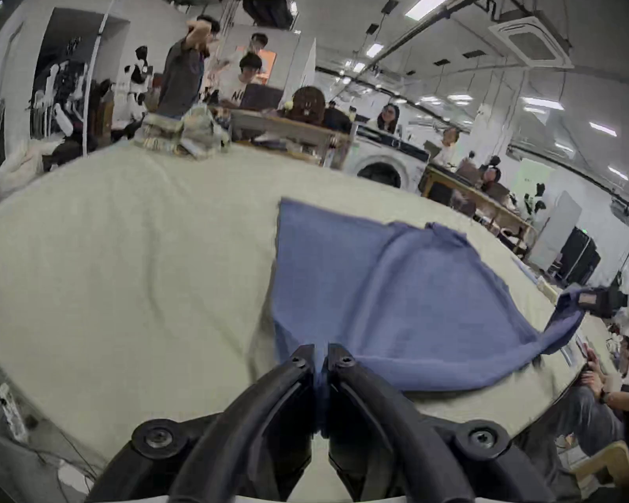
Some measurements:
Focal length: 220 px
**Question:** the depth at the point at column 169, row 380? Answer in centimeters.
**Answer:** 12.4 centimeters

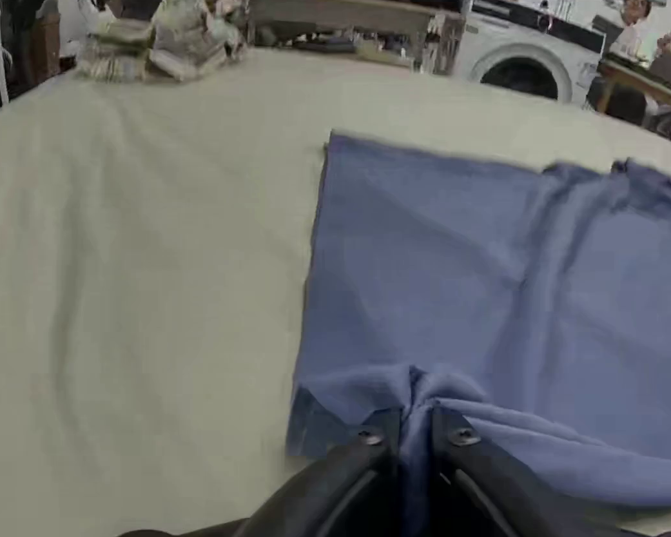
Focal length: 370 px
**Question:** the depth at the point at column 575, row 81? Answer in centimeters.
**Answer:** 109.5 centimeters

